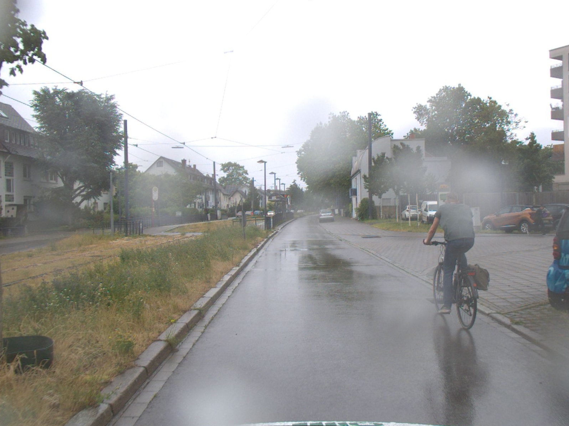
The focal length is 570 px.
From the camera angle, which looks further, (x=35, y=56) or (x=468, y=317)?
(x=468, y=317)

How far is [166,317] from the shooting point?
7.55m

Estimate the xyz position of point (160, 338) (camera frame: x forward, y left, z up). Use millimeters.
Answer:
(6502, 1386, -1338)

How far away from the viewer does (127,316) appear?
6961 mm

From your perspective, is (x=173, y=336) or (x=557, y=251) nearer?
(x=173, y=336)

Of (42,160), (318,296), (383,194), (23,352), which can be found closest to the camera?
(23,352)

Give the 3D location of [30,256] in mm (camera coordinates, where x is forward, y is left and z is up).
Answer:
(22252, 9663, -1571)

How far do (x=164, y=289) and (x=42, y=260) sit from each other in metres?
13.1

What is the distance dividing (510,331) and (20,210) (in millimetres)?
50913

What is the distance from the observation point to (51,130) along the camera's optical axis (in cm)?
5188

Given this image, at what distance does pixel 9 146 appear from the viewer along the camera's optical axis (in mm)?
50004

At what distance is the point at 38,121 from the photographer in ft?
169

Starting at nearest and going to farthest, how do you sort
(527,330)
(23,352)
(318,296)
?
(23,352)
(527,330)
(318,296)

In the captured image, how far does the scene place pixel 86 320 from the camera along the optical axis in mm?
6903

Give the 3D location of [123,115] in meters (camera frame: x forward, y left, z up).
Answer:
(55.27, 15.33, 8.86)

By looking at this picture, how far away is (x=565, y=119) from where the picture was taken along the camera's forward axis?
78018mm

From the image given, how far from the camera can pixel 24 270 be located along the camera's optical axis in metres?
16.5

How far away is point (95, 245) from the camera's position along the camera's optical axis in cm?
2888

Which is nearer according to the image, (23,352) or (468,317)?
(23,352)

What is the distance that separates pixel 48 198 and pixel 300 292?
4581 centimetres

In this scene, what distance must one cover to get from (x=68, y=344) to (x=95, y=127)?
50082mm

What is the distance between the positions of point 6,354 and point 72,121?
165 feet

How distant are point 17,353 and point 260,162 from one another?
33757 millimetres
